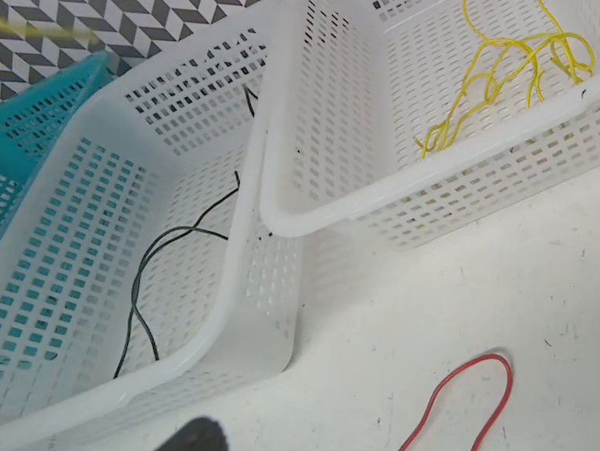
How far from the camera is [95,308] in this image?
22.26 inches

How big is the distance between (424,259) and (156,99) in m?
0.352

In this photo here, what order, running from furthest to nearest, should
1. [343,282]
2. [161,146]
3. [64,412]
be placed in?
[161,146] > [343,282] > [64,412]

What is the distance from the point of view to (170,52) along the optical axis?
22.31 inches

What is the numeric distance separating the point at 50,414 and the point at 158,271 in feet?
0.781

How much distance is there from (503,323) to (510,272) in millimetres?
33

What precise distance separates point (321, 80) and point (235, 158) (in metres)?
0.199

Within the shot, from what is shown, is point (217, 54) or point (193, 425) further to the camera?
point (217, 54)

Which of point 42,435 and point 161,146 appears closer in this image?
point 42,435

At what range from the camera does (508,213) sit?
1.167 ft

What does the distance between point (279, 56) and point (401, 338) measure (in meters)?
0.233

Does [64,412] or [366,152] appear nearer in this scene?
[64,412]

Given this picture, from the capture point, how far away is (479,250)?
359 mm

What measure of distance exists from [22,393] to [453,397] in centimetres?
34.7

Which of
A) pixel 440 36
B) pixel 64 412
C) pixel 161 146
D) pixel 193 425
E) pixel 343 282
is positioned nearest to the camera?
pixel 193 425

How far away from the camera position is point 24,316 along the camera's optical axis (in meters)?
0.527

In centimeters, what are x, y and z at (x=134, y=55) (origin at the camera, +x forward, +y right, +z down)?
(70.2, -19.2, -19.8)

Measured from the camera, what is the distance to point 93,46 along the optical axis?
0.702m

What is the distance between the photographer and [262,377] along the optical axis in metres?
0.423

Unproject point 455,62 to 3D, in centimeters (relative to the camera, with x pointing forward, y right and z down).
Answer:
(47.0, 14.8, -14.6)

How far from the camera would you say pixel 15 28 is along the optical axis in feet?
2.300

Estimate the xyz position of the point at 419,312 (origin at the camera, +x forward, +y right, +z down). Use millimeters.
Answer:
(371, 86, 59)

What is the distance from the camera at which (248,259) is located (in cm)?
36.2
